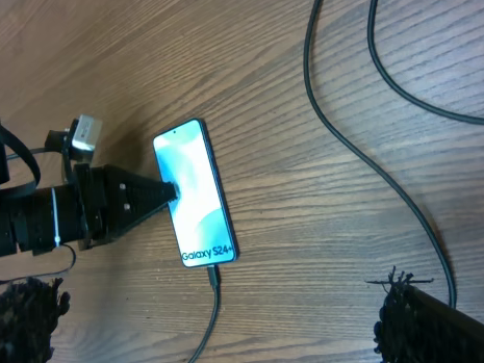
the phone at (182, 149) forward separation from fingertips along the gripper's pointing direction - 28.5 cm
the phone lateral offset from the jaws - left 4.7 cm
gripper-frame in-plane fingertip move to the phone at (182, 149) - left 4.7 cm / down 6.1 cm
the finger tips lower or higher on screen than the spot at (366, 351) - higher
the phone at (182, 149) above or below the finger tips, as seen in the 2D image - above
